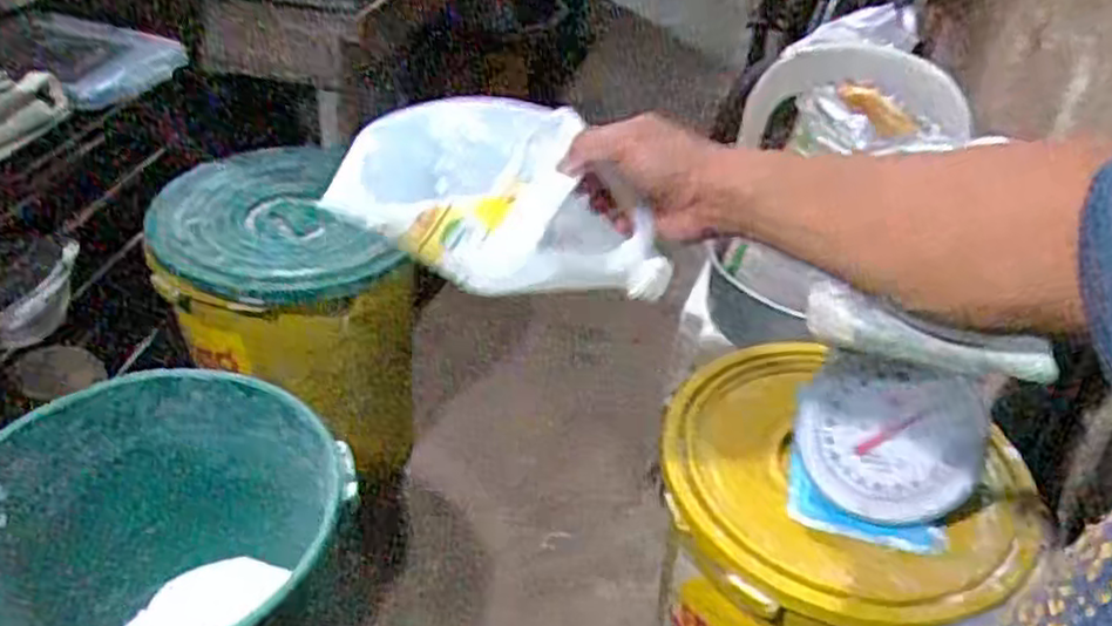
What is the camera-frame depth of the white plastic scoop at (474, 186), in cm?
62.8
